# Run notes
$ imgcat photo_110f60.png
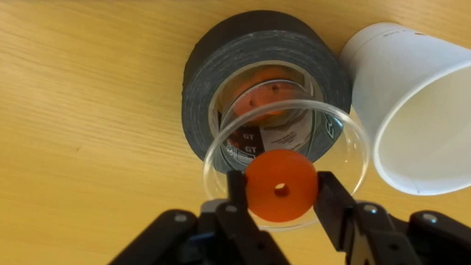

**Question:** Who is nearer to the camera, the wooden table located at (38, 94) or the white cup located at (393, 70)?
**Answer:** The white cup.

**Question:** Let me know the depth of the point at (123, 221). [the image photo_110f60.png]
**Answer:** Roughly 355 millimetres.

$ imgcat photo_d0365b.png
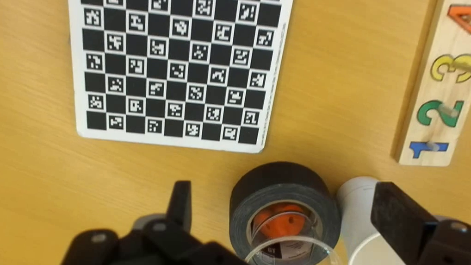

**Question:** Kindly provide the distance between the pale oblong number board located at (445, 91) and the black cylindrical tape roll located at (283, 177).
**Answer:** Roughly 176 millimetres.

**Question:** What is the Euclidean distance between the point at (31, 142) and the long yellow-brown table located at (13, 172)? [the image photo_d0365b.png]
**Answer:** Roughly 50 millimetres.

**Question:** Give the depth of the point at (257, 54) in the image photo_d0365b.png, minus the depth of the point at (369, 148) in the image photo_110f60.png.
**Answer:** 136 millimetres.

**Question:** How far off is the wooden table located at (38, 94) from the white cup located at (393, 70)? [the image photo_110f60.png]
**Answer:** Roughly 257 millimetres.

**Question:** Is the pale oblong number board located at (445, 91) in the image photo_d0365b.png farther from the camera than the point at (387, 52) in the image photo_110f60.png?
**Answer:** Yes.

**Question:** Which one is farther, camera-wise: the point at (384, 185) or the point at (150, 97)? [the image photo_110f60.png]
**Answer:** The point at (384, 185).

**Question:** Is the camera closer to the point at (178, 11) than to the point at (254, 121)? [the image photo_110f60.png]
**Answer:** Yes.

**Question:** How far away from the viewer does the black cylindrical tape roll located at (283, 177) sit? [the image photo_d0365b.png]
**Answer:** Roughly 354 millimetres.

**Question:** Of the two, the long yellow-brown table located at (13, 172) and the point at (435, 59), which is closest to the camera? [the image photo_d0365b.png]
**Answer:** The point at (435, 59).

